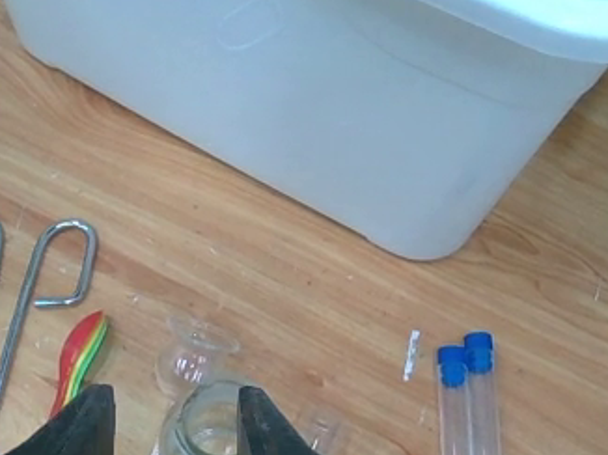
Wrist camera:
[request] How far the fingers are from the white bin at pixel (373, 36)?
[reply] 158 mm
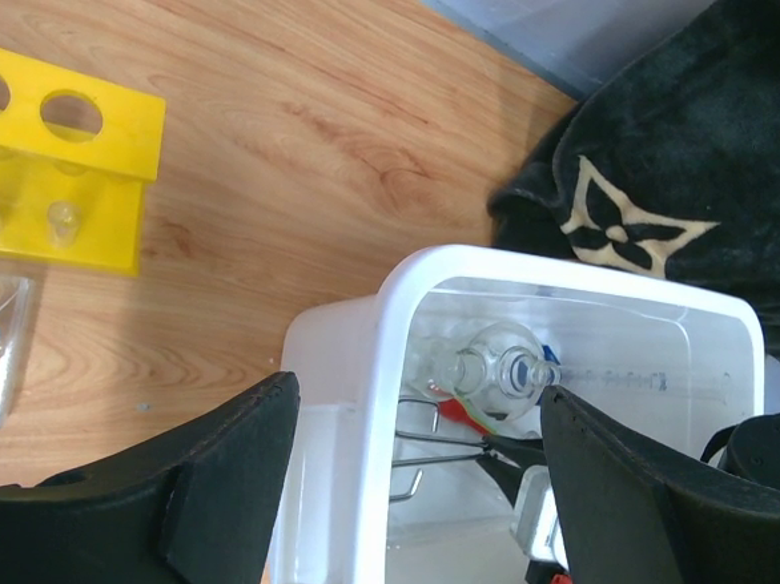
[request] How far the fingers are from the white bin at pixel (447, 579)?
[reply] 358 mm
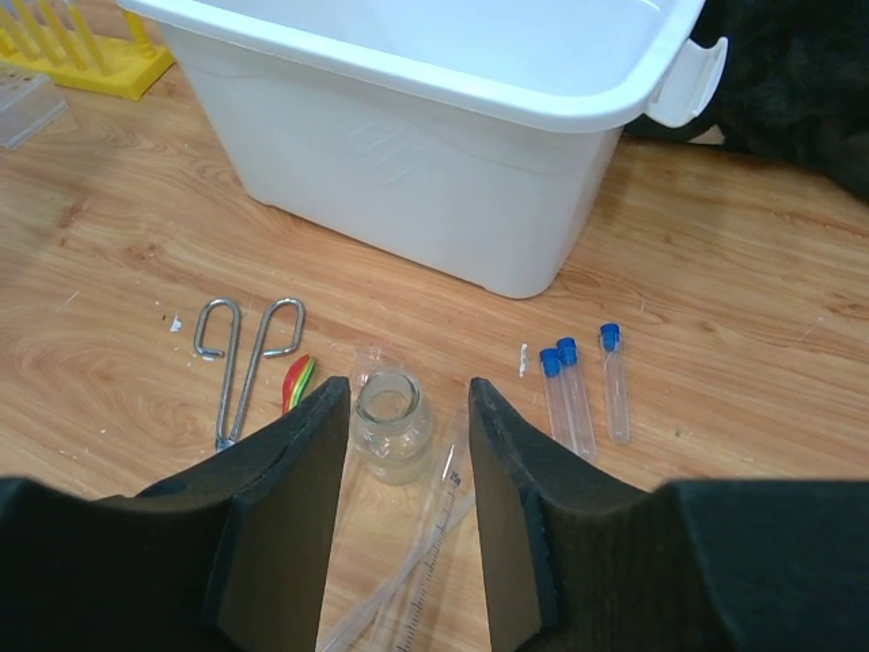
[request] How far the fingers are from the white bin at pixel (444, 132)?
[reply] 176 mm
